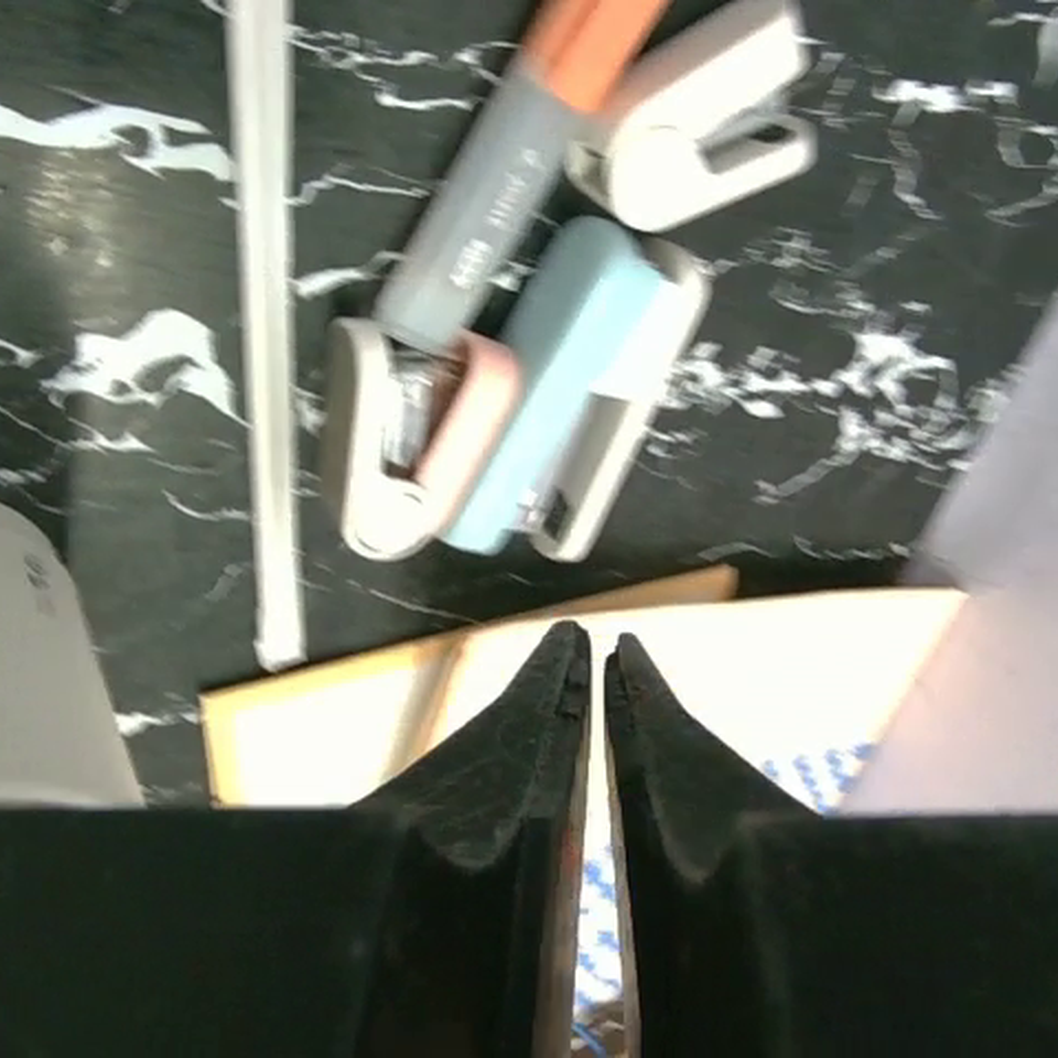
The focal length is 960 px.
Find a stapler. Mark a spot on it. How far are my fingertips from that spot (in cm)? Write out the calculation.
Where the fingertips would meet: pixel (591, 651), depth ≈ 14.9 cm
Stapler: pixel (691, 142), depth ≈ 24.1 cm
Ahead = object depth − fingertip depth = 24.1 − 14.9 = 9.2 cm
Right of the fingertips ≈ 2.4 cm
Down from the fingertips ≈ -11.8 cm
Distance = √(ahead² + right² + down²) = √(9.2² + 2.4² + (-11.8)²) = 15.2 cm
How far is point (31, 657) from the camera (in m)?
0.19
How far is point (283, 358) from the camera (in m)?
0.25
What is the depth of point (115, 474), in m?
0.25
